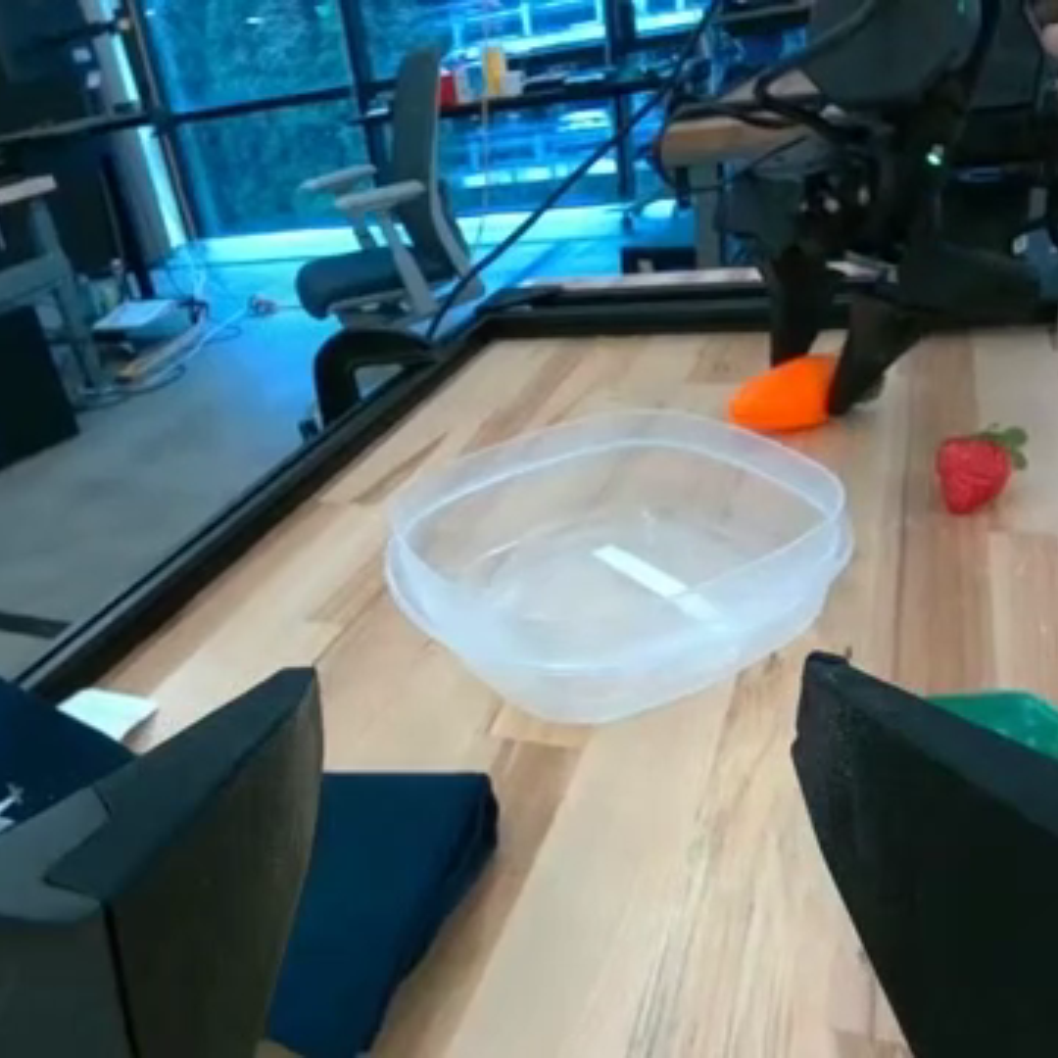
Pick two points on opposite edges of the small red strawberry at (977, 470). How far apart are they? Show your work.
Real size ≈ 4.0 cm
Endpoints: (938, 482), (1023, 458)
Size in pixels = √((1023 - 938)² + (482 - 458)²) = 88 px
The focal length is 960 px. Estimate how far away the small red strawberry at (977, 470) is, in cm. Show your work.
Depth = focal length · real size / size in pixels = 960 · 4.0 / 88 = 43.6 cm
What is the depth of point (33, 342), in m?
3.29
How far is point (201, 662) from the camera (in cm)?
42.4
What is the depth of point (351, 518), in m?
0.53
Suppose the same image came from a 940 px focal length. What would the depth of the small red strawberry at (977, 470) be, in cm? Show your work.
Depth = focal length · real size / size in pixels = 940 · 4.0 / 88 = 42.7 cm
